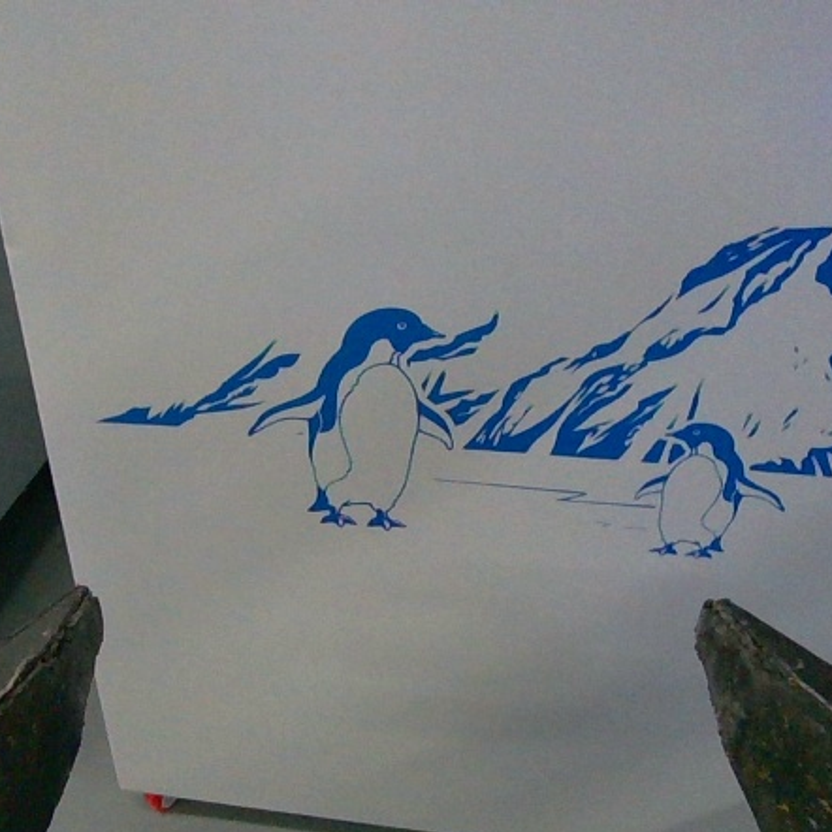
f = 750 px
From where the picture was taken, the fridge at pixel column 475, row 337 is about 36cm away.
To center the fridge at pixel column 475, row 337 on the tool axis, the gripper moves 6cm right and 6cm down.
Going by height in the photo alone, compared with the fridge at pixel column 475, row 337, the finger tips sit lower.
